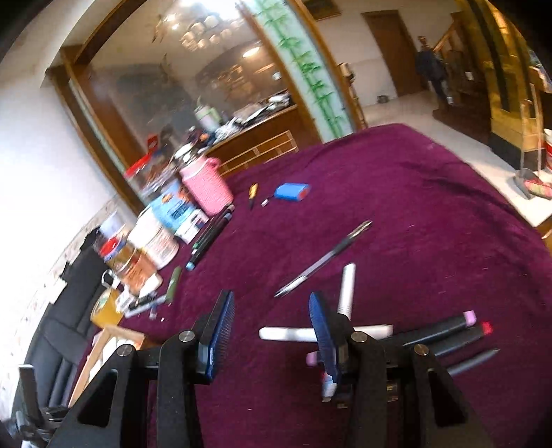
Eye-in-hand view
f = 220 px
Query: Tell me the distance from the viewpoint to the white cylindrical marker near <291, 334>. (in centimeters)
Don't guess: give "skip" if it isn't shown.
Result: 18.6cm.
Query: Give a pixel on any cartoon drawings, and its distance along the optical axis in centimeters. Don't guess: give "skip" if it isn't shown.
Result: skip
